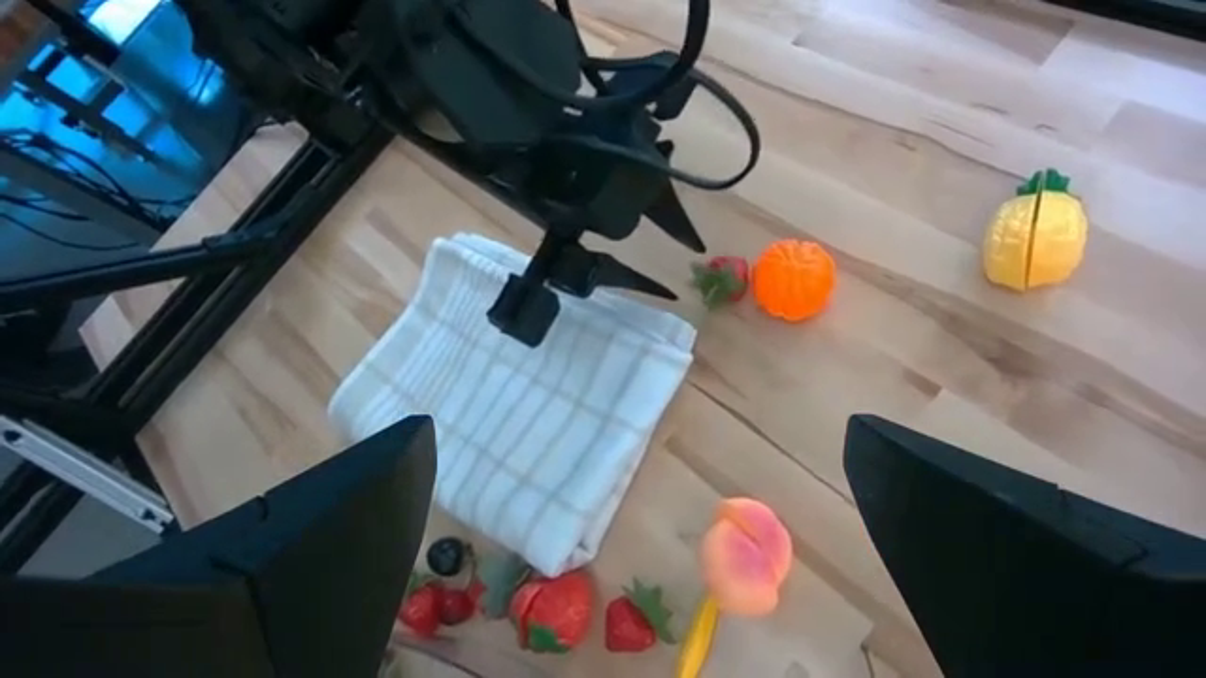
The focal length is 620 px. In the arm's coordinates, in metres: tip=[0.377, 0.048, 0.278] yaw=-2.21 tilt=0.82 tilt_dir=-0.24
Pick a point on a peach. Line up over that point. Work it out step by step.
Peach: pixel (747, 539)
Where the gripper would land: (807, 540)
Error right in the image ≈ -0.027 m
Error up in the image ≈ -0.002 m
Image right, in the arm's axes = (cos(yaw), sin(yaw)) = (cos(-2.21), sin(-2.21)) = (-0.597, -0.803)
Image up, in the arm's axes = (-sin(yaw), cos(yaw)) = (0.803, -0.597)
Move = error right * image right + error up * image up = -0.027 * (-0.597, -0.803) + (-0.002) * (0.803, -0.597) = (0.015, 0.023) m
Target = tip + move = (0.377, 0.048) + (0.015, 0.023) = (0.392, 0.071) m
Distance to move = sqrt(0.015^2 + 0.023^2) = 0.027 m
Lined up to begin with (within 0.02 m)? 0.027 >= 0.02, so no
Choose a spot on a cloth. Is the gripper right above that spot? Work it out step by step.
Cloth: pixel (547, 411)
Where the gripper would land: (807, 540)
Error right in the image ≈ -0.154 m
Error up in the image ≈ 0.083 m
Image right, in the arm's axes = (cos(yaw), sin(yaw)) = (cos(-2.21), sin(-2.21)) = (-0.597, -0.803)
Image up, in the arm's axes = (-sin(yaw), cos(yaw)) = (0.803, -0.597)
Move = error right * image right + error up * image up = -0.154 * (-0.597, -0.803) + 0.083 * (0.803, -0.597) = (0.159, 0.074) m
Target = tip + move = (0.377, 0.048) + (0.159, 0.074) = (0.536, 0.122) m
Distance to move = sqrt(0.159^2 + 0.074^2) = 0.175 m
Lined up (within 0.02 m)? 0.175 >= 0.02, so no
